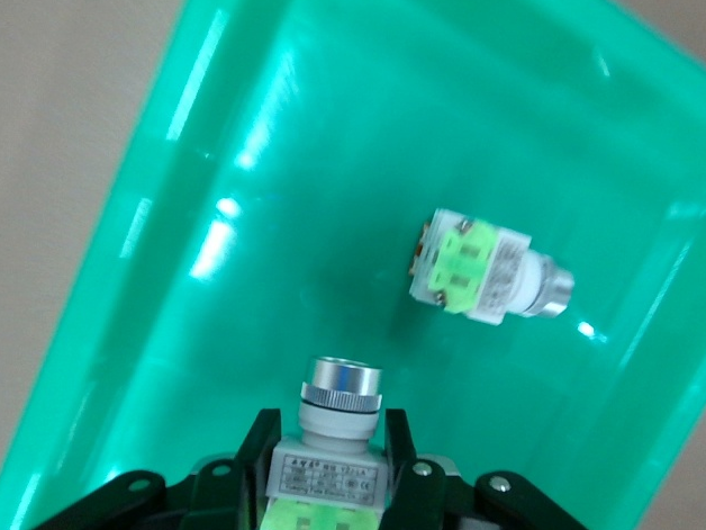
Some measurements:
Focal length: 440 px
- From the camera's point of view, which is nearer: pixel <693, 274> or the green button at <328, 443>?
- The green button at <328, 443>
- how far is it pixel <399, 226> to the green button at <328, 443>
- About 9.2 cm
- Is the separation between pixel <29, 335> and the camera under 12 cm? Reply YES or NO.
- NO
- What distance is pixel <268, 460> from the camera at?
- About 13.9 cm
